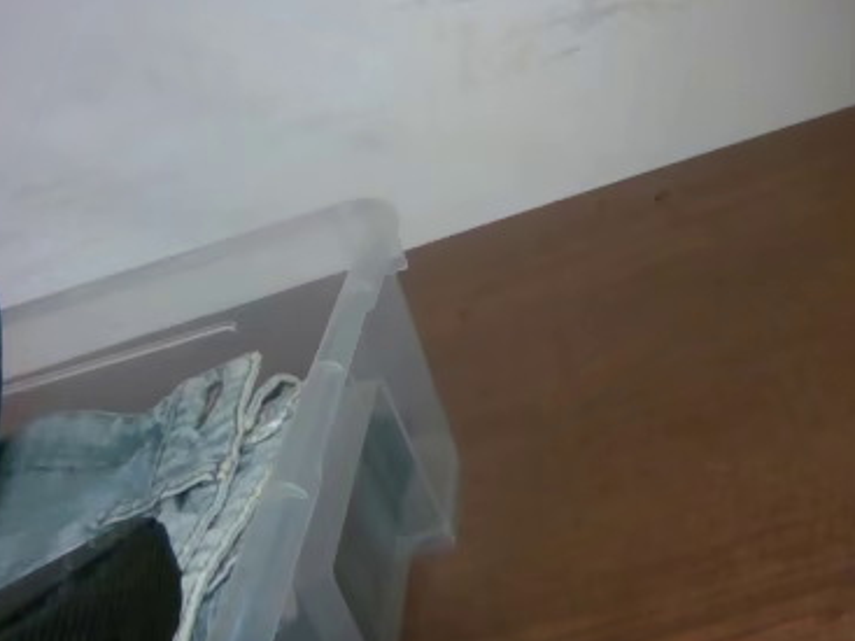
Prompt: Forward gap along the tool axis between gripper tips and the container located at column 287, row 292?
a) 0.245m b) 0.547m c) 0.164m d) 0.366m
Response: a

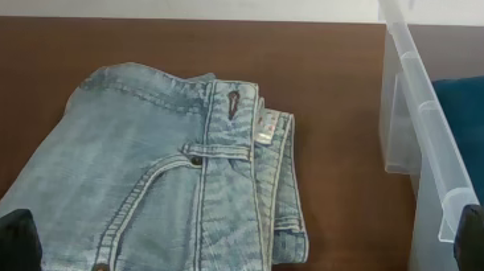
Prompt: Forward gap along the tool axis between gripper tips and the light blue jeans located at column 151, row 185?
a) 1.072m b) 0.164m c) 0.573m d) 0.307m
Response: b

